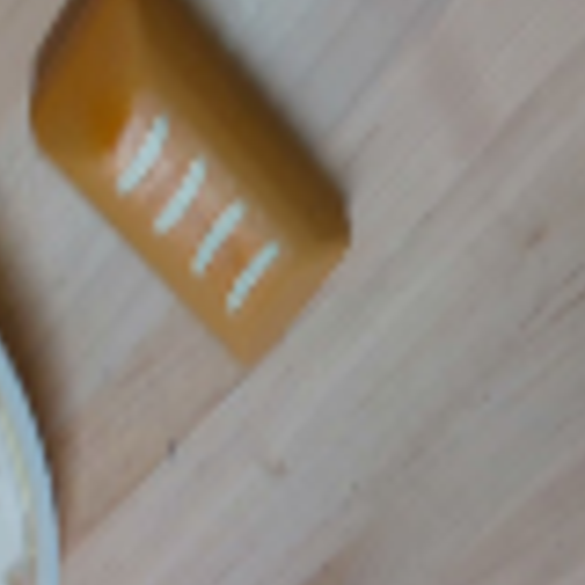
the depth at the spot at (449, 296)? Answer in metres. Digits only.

0.305

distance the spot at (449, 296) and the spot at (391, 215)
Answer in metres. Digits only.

0.032

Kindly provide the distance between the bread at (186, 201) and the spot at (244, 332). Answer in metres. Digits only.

0.040

